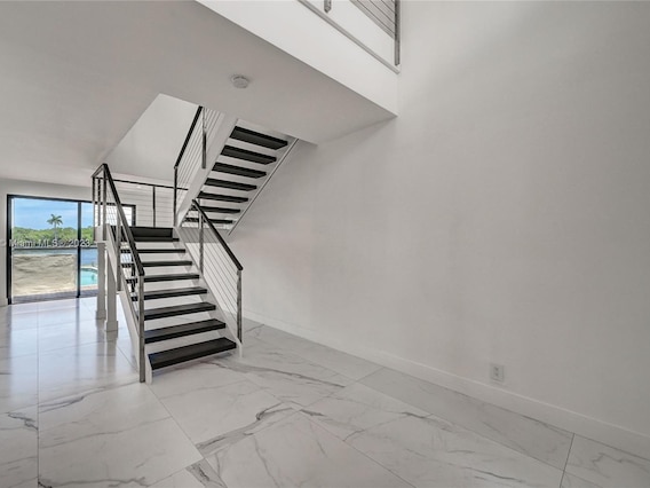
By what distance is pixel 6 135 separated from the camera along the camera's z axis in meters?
3.51

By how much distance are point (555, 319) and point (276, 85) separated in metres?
2.73

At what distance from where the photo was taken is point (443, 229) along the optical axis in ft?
9.49

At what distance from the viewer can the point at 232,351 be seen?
3599 mm

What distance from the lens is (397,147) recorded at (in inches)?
126

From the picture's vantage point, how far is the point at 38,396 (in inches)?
97.0

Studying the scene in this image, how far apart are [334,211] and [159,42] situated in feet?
7.85

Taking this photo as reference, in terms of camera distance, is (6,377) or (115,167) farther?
(115,167)

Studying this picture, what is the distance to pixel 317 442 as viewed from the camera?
201 cm

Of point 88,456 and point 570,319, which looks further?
point 570,319

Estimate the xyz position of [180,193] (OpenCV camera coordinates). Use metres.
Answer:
(-2.91, -1.02, 6.11)

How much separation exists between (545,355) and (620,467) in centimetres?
68

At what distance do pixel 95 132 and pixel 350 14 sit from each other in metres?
3.00

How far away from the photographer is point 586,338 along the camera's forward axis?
7.25 ft

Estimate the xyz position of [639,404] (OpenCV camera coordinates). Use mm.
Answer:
(1940, 997, 2037)

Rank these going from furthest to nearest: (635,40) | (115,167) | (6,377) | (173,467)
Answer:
(115,167)
(6,377)
(635,40)
(173,467)

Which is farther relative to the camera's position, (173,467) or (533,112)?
(533,112)

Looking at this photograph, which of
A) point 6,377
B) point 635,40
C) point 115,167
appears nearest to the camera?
point 635,40

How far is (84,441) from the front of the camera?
1.92 m

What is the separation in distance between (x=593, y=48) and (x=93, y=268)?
8.82 m

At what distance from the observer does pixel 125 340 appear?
394 cm

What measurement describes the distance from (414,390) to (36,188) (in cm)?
774

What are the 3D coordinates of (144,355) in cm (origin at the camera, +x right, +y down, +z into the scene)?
(-167, 103, 280)
